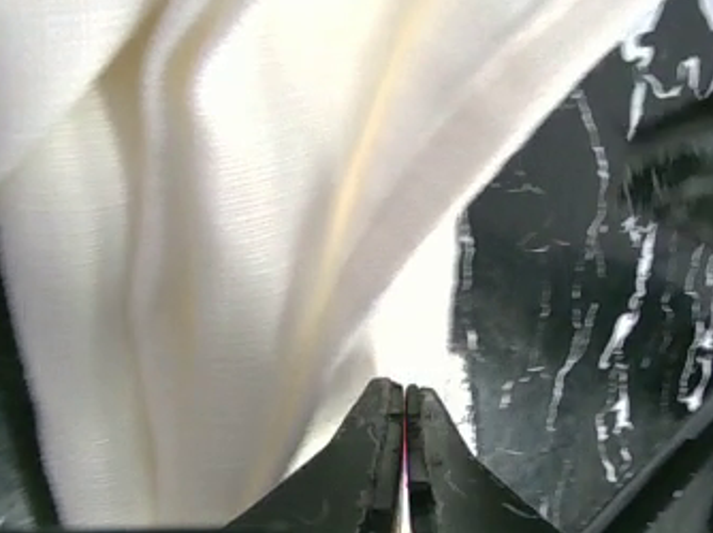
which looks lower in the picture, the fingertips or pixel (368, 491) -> In the picture, pixel (368, 491) appears lower than the fingertips.
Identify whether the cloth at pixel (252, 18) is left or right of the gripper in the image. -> From what I can see, left.
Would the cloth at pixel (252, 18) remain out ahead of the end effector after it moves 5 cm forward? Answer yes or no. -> No.
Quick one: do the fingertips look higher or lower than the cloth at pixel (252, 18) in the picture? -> The fingertips are lower in the picture.
